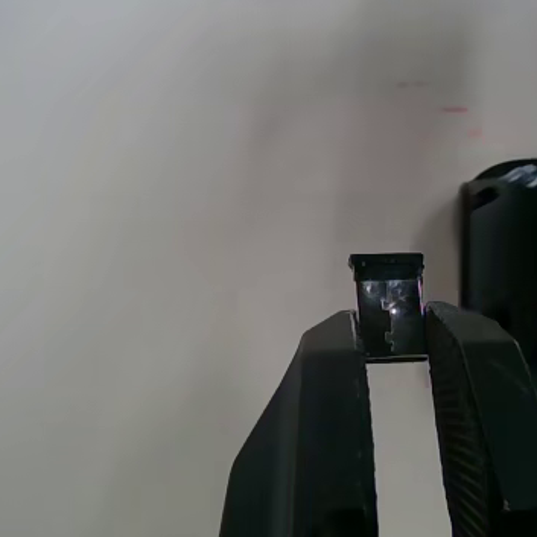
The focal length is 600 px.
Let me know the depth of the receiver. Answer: The camera is 10.1 centimetres from the receiver.
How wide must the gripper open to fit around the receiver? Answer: I'd say 1.1 centimetres.
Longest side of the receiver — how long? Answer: Around 1.8 centimetres, longest side.
